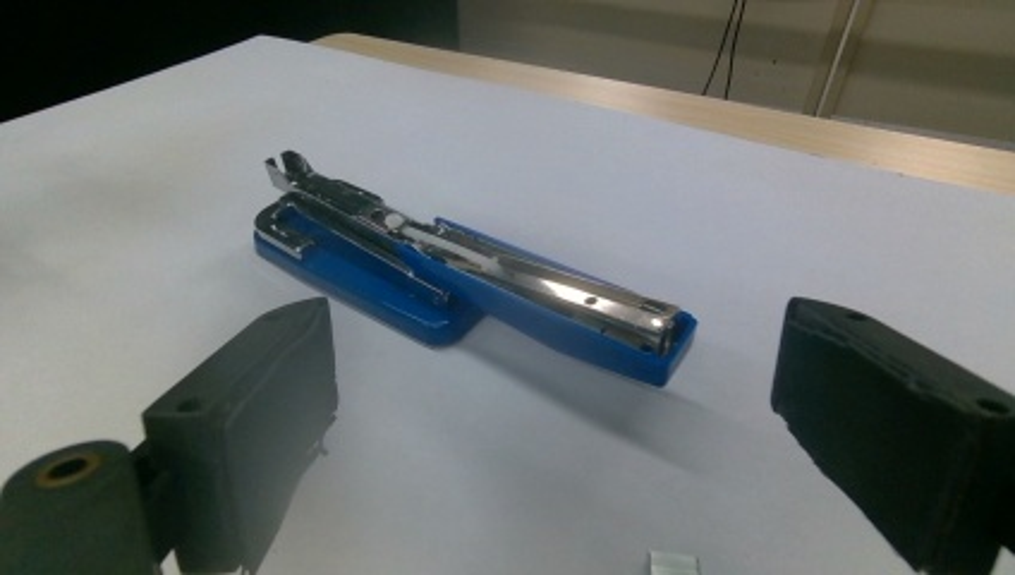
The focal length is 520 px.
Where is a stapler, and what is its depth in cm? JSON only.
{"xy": [432, 276], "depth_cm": 20.3}
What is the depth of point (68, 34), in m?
0.675
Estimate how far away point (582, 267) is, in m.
0.237
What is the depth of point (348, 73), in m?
0.449
